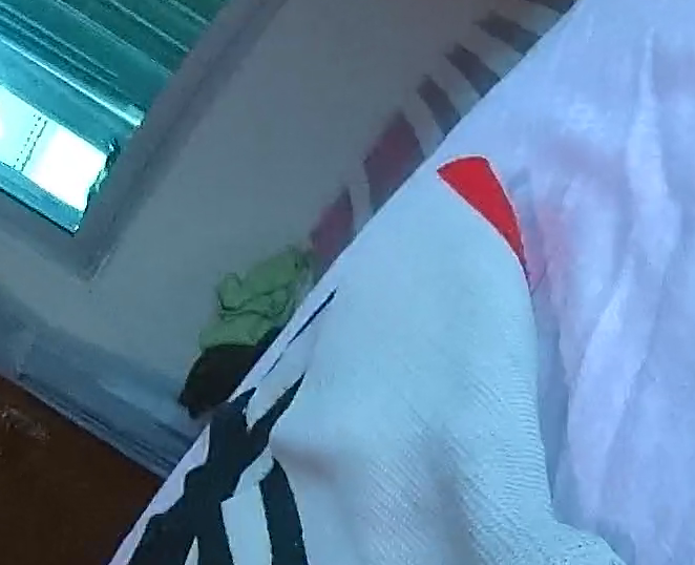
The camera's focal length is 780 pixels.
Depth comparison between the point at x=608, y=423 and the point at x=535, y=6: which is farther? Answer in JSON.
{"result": "point at x=535, y=6"}

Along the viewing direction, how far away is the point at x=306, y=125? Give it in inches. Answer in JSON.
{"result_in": 71.2}

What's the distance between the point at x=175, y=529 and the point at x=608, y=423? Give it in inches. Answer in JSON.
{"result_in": 11.9}

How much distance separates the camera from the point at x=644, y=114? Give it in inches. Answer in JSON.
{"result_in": 9.7}

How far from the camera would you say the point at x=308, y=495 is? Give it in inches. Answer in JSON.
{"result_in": 9.6}

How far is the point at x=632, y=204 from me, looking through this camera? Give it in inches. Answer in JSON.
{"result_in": 8.7}

